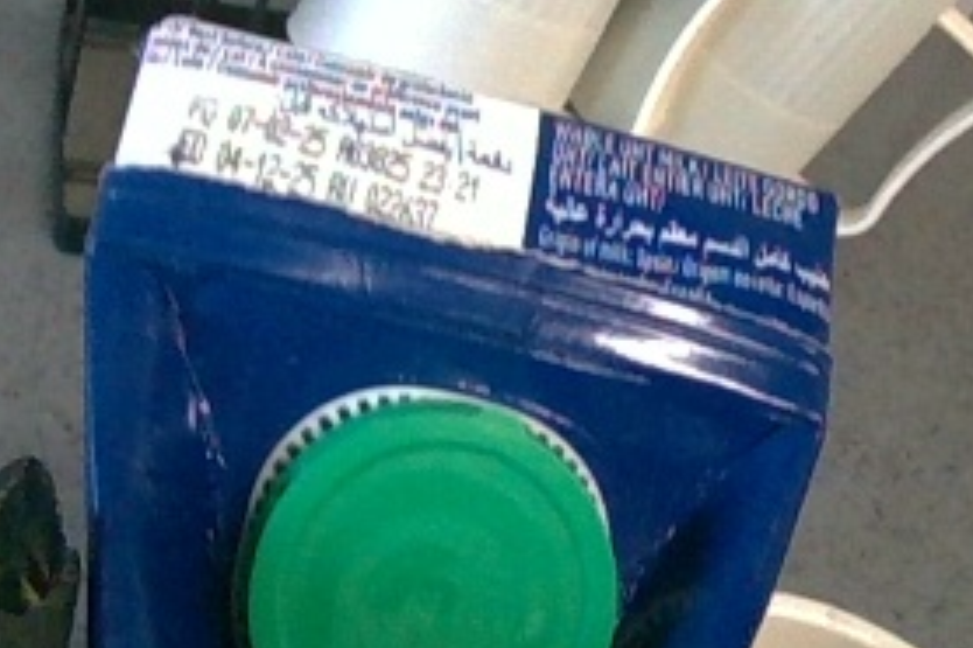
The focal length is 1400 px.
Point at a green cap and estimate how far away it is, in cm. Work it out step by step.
Pixel: (435, 565)
Edge pixels: (250, 625), (614, 625)
Span in pixels = 614 - 250 = 364 px
Physical span ~ 2.3 cm
Distance = focal length * physical span / span in pixels = 1400 * 2.3 / 364 = 8.8 cm
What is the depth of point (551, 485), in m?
0.09
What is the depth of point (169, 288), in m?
0.09
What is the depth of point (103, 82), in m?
0.46
